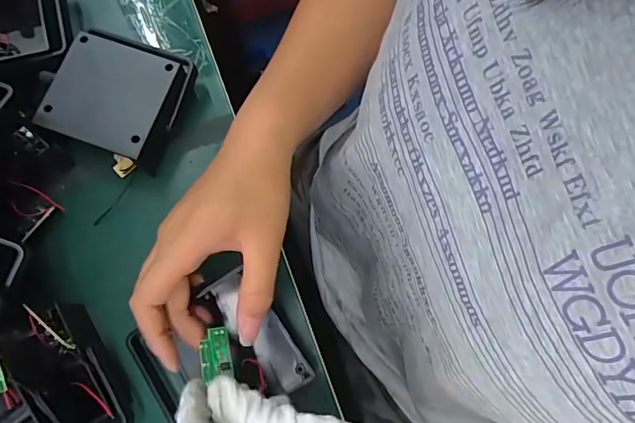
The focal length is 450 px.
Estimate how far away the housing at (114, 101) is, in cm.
34.8
